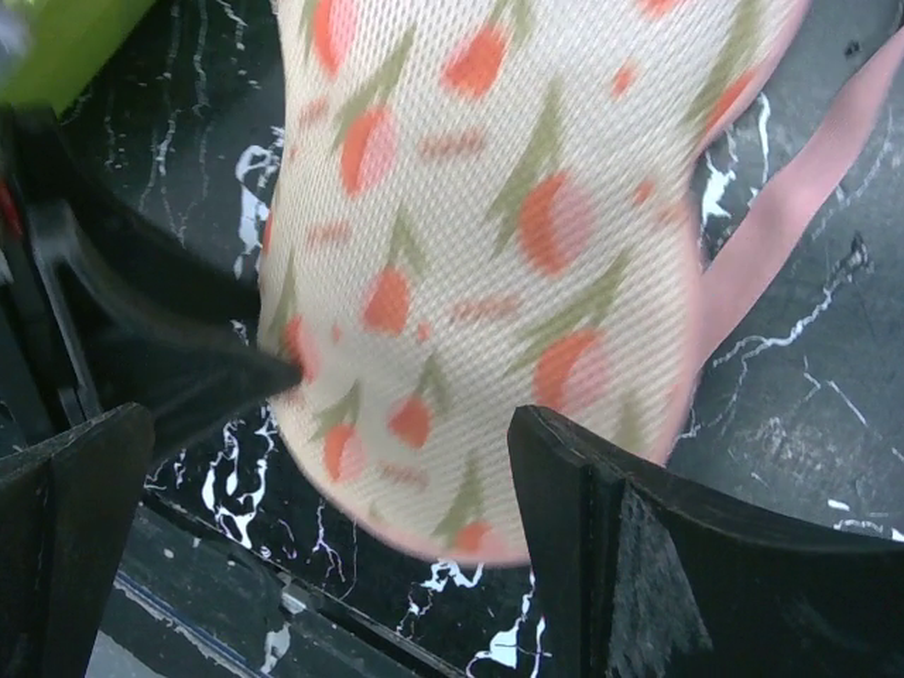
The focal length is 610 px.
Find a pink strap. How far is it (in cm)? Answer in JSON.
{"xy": [750, 260], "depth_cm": 20.6}
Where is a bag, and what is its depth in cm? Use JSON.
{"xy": [483, 286], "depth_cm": 20.0}
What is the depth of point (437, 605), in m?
0.29
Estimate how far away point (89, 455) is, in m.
0.11
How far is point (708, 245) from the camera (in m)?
0.21
